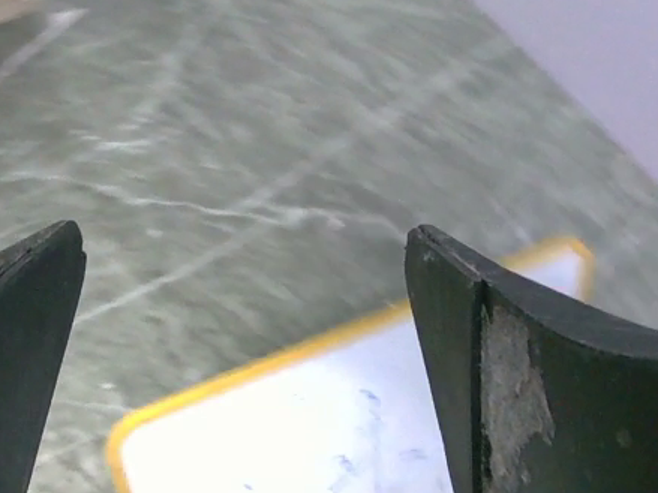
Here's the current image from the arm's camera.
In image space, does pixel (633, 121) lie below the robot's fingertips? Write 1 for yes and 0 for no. 0
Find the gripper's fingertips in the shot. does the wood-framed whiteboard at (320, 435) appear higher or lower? lower
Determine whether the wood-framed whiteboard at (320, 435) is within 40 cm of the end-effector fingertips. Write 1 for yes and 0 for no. 1
